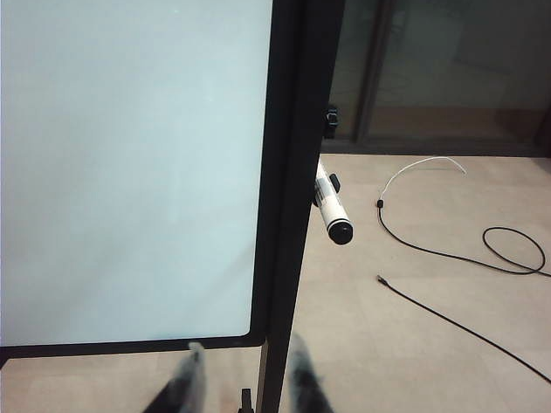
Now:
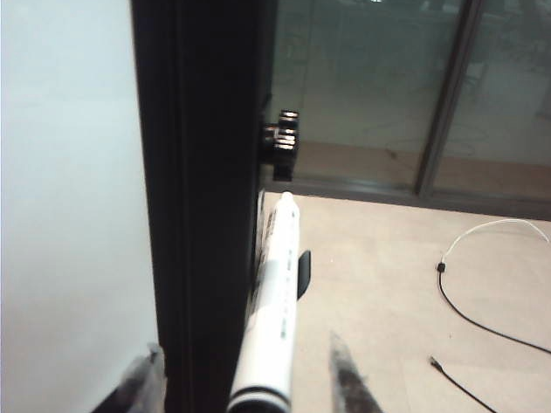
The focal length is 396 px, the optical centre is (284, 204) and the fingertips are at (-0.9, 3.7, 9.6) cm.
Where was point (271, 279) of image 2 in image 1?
[325, 184]
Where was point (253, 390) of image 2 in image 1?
[340, 219]
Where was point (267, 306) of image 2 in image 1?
[329, 194]
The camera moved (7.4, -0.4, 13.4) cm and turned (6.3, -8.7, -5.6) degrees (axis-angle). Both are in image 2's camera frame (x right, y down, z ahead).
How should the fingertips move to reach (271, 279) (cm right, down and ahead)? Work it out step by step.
In image 1: (325, 184)
Lens distortion: small
With the camera's turn undone = (325, 184) rotated by (-6.3, 8.7, 5.6) degrees = (387, 235)
Disparity in x = 387 - 271 = 116 px
Pixels from centre = 387 - 284 = 103 px
Depth = (focal length * move right - pixels from centre * move ahead) / disparity = (396 * 7.4 - 103 * 13.4) / 116 = (2930.4 - 1380.2) / 116 = 1550.2 / 116 = 13.4 cm
Right of the camera = (x - centre x) * depth / focal length = (271 - 284) * 13.4 / 396 = -0.4 cm
Down from the camera = (y - centre y) * depth / focal length = (279 - 204) * 13.4 / 396 = 2.5 cm
From the fingertips = (right, down, depth) - fingertips = (-0.4, 2.5, 13.4) - (-0.9, 3.7, 9.6) = (0.5, -1.2, 3.8) cm
Between the fingers? no
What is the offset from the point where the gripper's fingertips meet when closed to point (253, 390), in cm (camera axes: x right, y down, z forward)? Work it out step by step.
In image 1: (340, 219)
Lens distortion: small
With the camera's turn undone = (340, 219) rotated by (-6.3, 8.7, 5.6) degrees = (400, 273)
Disparity in x = 400 - 253 = 147 px
Pixels from centre = 400 - 284 = 116 px
Depth = (focal length * move right - pixels from centre * move ahead) / disparity = (396 * 7.4 - 116 * 13.4) / 147 = (2930.4 - 1554.4) / 147 = 1376 / 147 = 9.4 cm
Right of the camera = (x - centre x) * depth / focal length = (253 - 284) * 9.4 / 396 = -0.7 cm
Down from the camera = (y - centre y) * depth / focal length = (390 - 204) * 9.4 / 396 = 4.4 cm
From the fingertips = (right, down, depth) - fingertips = (-0.7, 4.4, 9.4) - (-0.9, 3.7, 9.6) = (0.2, 0.7, -0.2) cm
Between the fingers? yes
